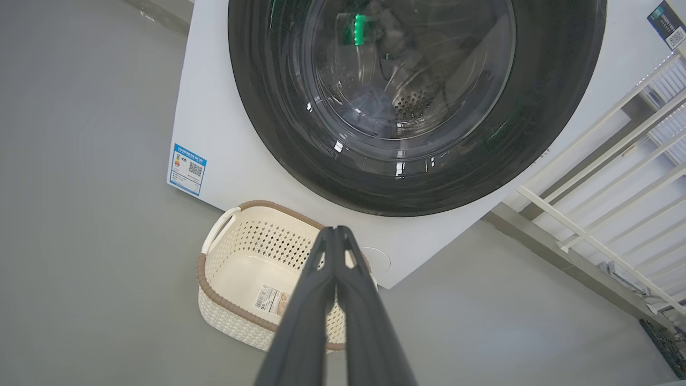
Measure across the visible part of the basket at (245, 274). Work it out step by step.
Real size ≈ 23.0 cm
Endpoints: (220, 331), (277, 204)
Size in pixels = √((277 - 220)² + (331 - 204)²) = 139 px
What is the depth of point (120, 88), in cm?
72.4
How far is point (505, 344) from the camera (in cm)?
77.4
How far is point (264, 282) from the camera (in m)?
0.537
